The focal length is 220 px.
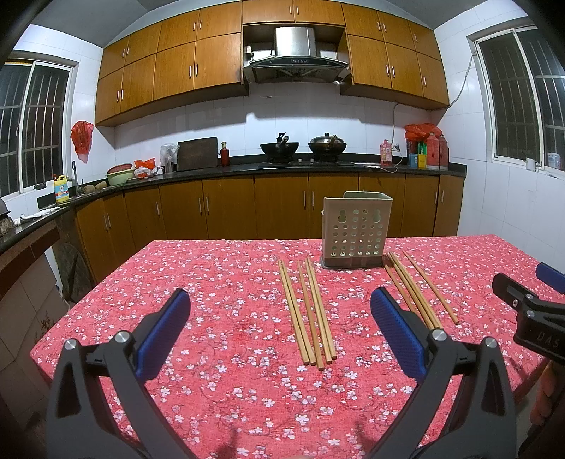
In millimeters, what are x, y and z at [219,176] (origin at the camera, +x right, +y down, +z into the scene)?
(-438, -382, 1446)

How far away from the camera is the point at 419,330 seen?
2.65 inches

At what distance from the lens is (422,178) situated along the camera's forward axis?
1467mm

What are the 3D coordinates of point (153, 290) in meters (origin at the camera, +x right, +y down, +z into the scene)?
(-0.240, 0.112, 0.345)

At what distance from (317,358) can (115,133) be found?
281.9 centimetres

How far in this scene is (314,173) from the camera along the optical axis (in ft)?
4.788

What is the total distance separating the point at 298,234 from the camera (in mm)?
1603

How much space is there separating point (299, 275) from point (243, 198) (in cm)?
118.4

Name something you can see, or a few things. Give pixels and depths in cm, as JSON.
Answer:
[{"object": "table", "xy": [219, 353], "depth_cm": 22.6}, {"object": "kitchen counter", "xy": [283, 170], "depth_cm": 144.5}, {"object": "beige perforated utensil holder", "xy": [356, 231], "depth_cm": 39.1}]

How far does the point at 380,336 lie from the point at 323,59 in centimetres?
180.5

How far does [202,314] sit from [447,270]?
48.9 centimetres

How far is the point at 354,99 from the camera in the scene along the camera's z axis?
5.821 ft

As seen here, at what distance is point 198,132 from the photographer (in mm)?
1853

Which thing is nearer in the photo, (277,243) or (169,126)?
(277,243)

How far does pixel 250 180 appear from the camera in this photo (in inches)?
57.66

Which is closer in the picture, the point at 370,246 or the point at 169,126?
the point at 370,246

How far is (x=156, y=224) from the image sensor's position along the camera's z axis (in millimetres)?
1545

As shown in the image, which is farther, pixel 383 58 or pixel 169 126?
pixel 169 126
